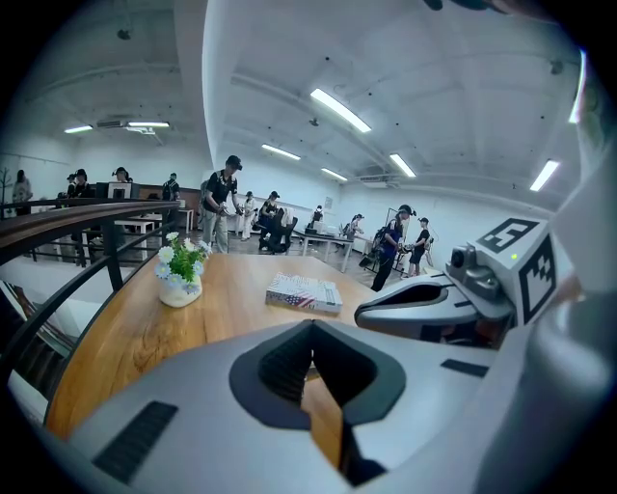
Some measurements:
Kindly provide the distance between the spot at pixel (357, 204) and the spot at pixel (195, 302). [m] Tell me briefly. Looks like 6.10 meters.
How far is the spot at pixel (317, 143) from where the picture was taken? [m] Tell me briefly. Its depth is about 3.81 meters.
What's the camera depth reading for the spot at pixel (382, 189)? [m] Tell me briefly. It's about 4.98 meters away.
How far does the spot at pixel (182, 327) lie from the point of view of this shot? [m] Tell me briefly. Maybe 0.24 meters.
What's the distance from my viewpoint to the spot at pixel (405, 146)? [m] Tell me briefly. I'd estimate 2.92 meters.
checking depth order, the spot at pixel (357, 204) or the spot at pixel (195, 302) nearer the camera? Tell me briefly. Closer: the spot at pixel (195, 302)
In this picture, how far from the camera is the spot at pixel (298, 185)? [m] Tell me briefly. 5.33 meters.
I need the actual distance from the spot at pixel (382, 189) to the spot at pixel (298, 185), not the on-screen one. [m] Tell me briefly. Somewhere around 3.22 meters.
